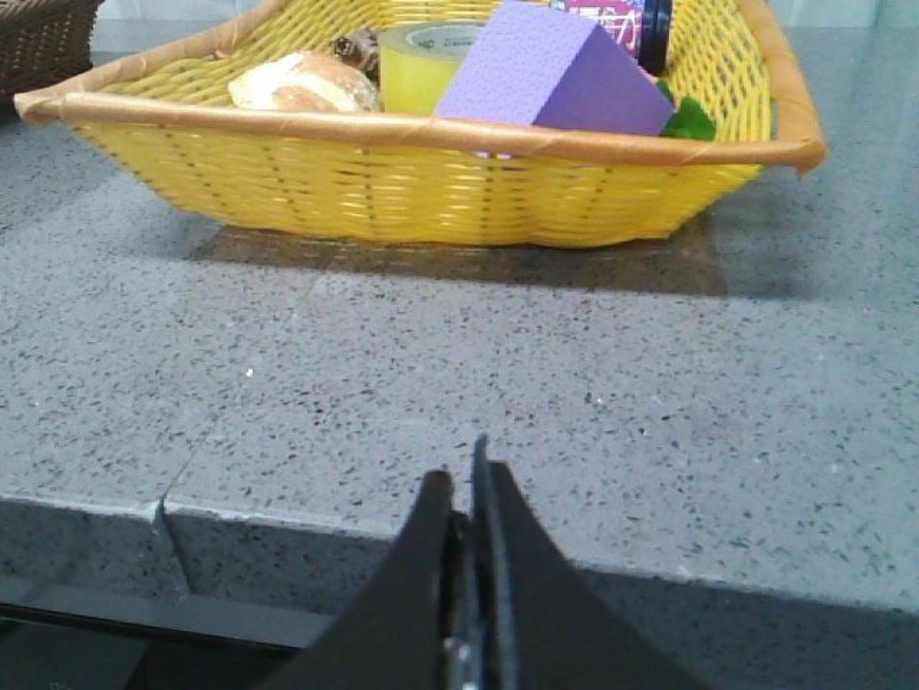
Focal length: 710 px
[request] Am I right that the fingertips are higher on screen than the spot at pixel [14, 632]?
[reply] Yes.
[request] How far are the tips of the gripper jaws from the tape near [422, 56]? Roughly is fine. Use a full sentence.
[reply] The distance separating the tape near [422, 56] from the fingertips is 0.29 m.
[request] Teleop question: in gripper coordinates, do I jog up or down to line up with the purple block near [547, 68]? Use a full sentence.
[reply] In the gripper's own frame, the vertical direction toward the purple block near [547, 68] is up.
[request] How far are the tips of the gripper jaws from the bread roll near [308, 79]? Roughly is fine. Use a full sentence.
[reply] The distance separating the bread roll near [308, 79] from the fingertips is 0.27 m.
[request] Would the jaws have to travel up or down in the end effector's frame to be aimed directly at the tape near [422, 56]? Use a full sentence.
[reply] To aim directly at the tape near [422, 56], the end effector must shift, in its own frame, up.
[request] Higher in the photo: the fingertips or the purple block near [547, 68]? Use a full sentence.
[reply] In the photo, the purple block near [547, 68] appears higher than the fingertips.
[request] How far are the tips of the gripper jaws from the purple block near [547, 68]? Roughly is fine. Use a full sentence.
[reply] The distance separating the purple block near [547, 68] from the fingertips is 0.19 m.
